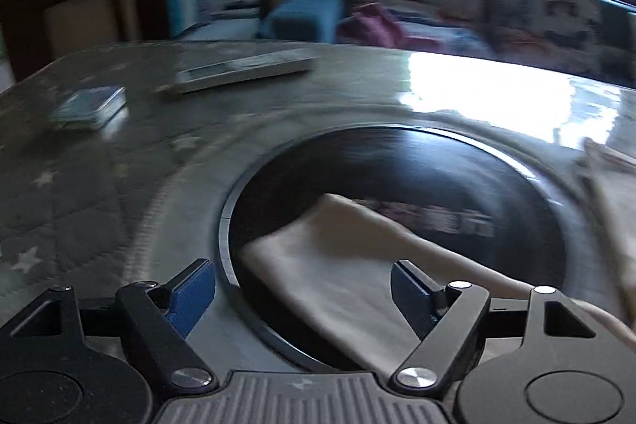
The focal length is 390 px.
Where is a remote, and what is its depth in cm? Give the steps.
Pixel: (291, 61)
Edge pixels: (173, 82), (315, 57)
Size in pixels = √((315 - 173)² + (82 - 57)²) = 144 px
True size ≈ 17.1 cm
Depth = focal length · true size / size in pixels = 390 · 17.1 / 144 = 46.3 cm
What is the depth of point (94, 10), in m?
2.07
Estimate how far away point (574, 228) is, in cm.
23.1
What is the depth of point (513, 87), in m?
0.43
